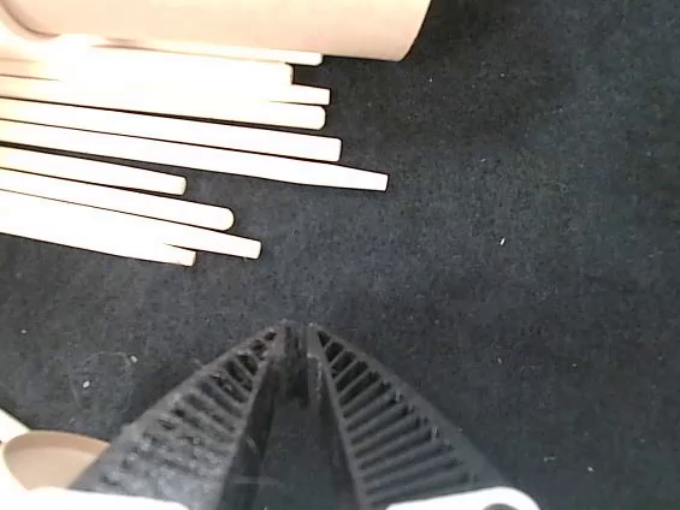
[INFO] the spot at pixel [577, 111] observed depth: 138 mm
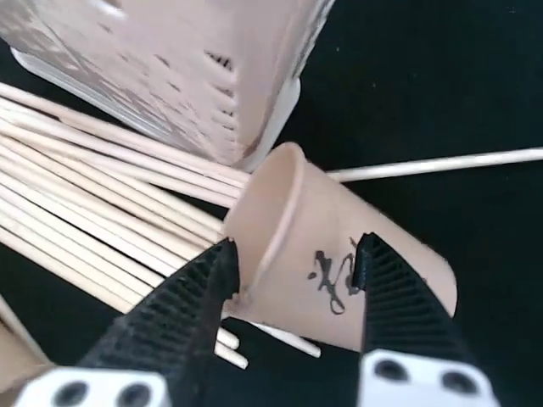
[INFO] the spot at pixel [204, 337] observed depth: 98 mm
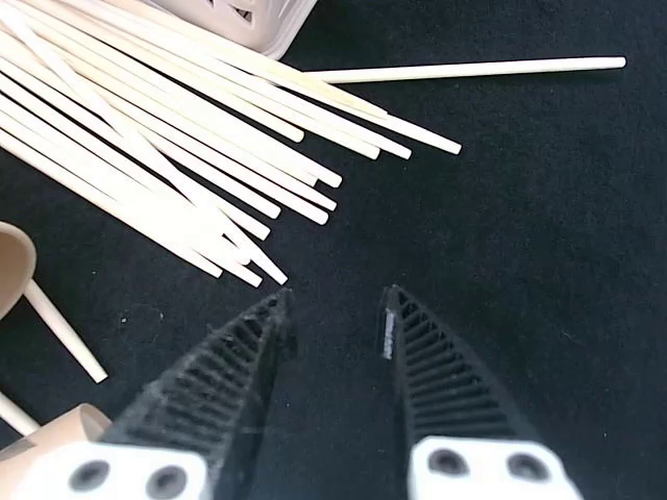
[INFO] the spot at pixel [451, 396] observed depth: 95 mm
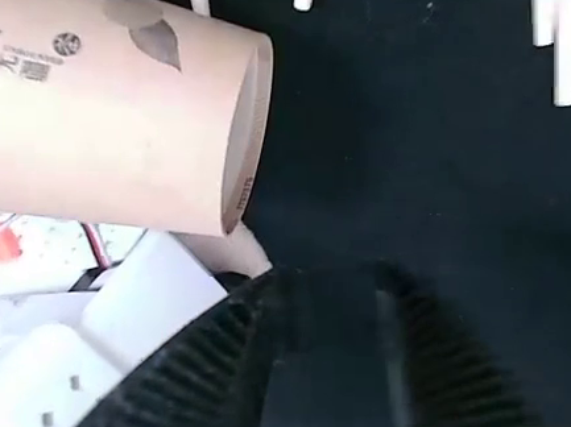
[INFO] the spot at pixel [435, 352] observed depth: 106 mm
